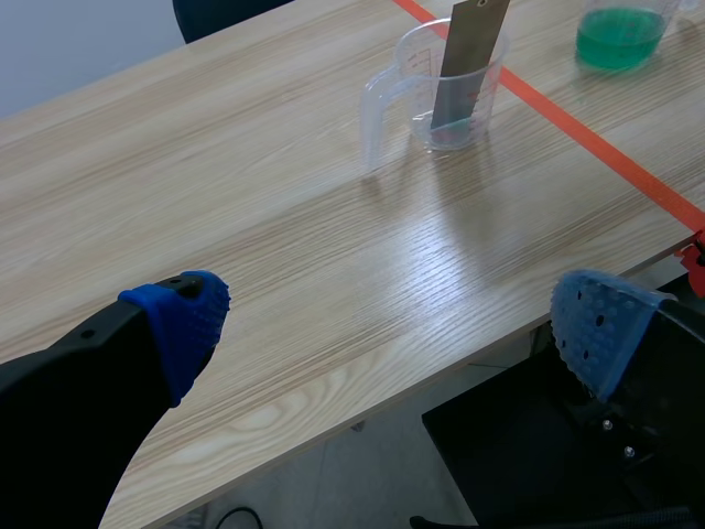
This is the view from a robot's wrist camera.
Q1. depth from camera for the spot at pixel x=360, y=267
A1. ~351 millimeters

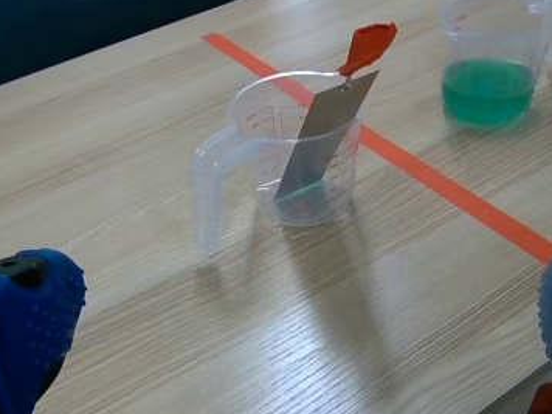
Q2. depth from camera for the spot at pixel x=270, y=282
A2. ~403 millimeters

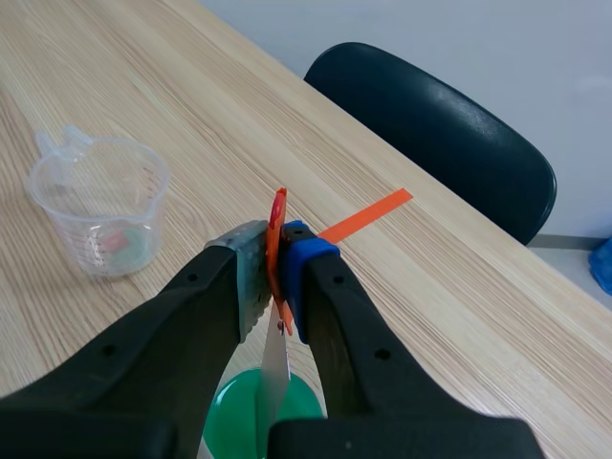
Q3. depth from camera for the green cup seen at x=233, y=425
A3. ~236 millimeters

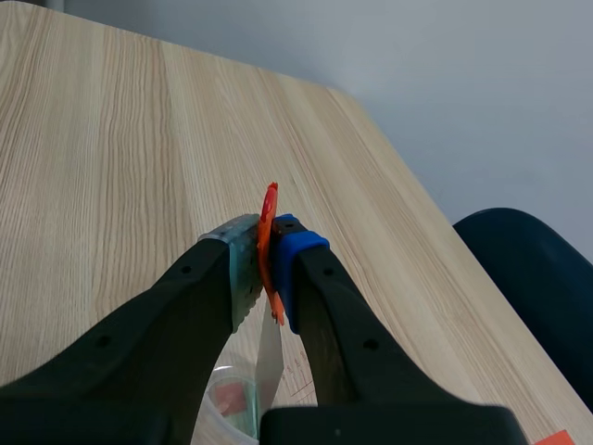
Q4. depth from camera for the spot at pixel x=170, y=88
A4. ~486 millimeters

